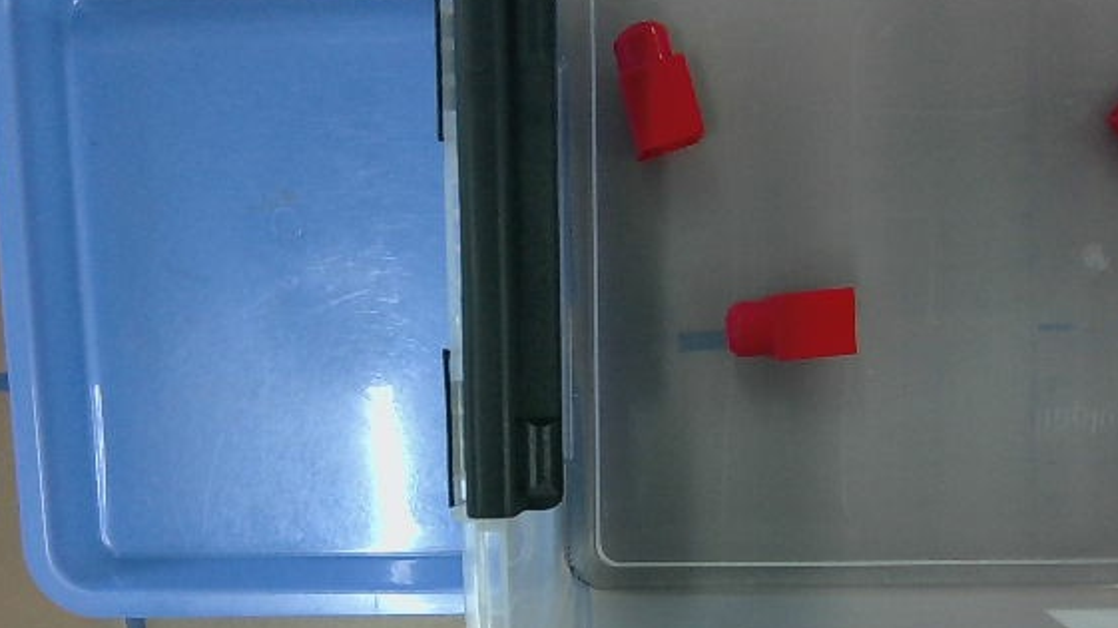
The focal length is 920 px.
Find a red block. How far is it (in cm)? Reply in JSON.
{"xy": [798, 325], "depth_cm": 42.8}
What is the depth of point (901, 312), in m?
0.464
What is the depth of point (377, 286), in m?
0.469
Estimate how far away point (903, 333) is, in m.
0.465
